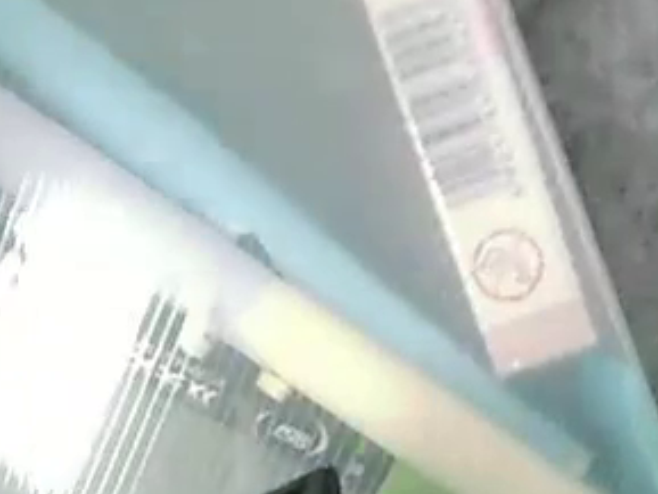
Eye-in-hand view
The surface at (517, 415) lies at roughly 6 in from the camera.
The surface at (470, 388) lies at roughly 6 in from the camera.
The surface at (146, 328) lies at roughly 7 in from the camera.
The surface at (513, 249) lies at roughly 6 in from the camera.
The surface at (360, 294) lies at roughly 7 in from the camera.
